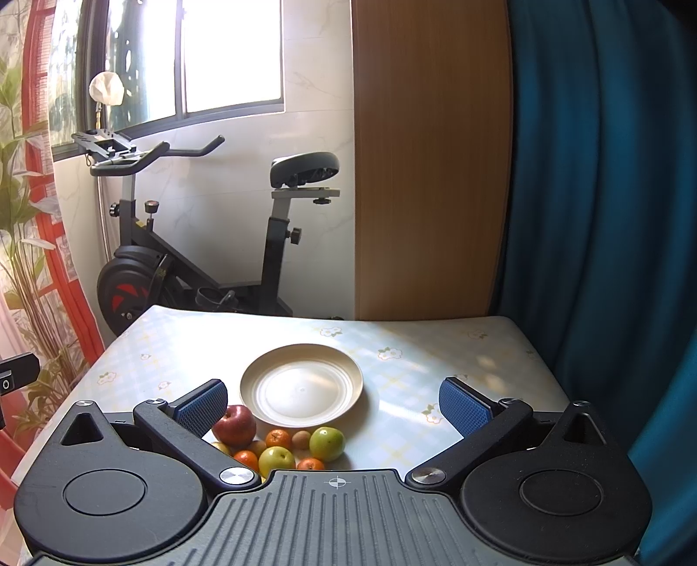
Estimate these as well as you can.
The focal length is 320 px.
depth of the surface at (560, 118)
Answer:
Around 16.4 inches.
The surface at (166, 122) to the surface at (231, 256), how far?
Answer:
Around 28.4 inches.
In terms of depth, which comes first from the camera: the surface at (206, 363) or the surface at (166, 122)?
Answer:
The surface at (206, 363).
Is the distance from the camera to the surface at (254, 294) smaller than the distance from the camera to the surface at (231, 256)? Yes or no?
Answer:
Yes.
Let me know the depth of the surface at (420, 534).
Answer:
Around 1.6 inches.
